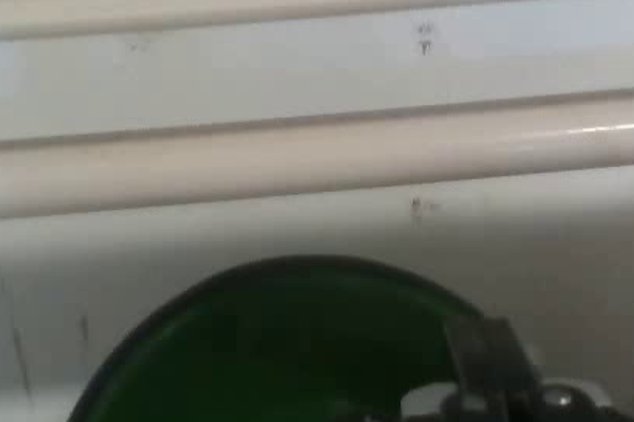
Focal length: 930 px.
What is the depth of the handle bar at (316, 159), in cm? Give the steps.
Physical span ≈ 1.6 cm
Edges: (314, 125), (319, 191)
Span in pixels = √((319 - 314)² + (191 - 125)²) = 66 px
Depth = focal length × physical span / span in pixels = 930 × 1.6 / 66 = 22.5 cm
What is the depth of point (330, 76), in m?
0.37
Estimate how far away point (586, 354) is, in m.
0.34
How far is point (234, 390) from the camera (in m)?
0.32
